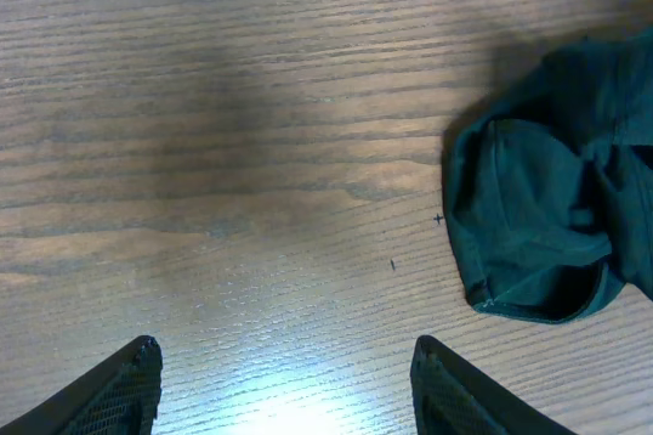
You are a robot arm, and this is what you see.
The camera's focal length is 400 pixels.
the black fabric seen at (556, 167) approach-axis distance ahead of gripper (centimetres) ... 10
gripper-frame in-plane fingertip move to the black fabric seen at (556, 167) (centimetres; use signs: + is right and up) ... (13, 1)
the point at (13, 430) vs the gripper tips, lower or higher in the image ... lower
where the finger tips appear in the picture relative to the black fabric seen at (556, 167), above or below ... below
